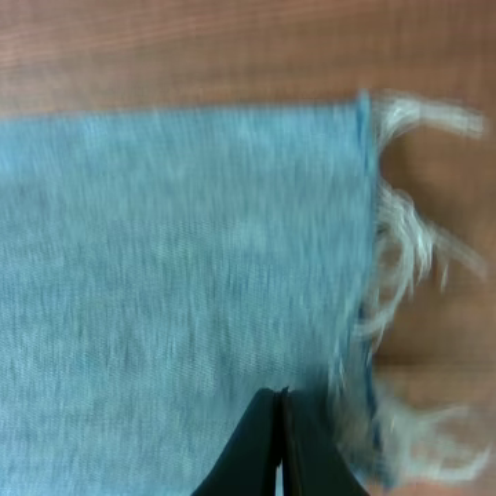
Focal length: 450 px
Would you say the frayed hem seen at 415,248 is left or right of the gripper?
right

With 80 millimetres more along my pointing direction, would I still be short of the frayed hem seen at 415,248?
no

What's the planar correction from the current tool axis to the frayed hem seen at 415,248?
right 36 millimetres; up 21 millimetres

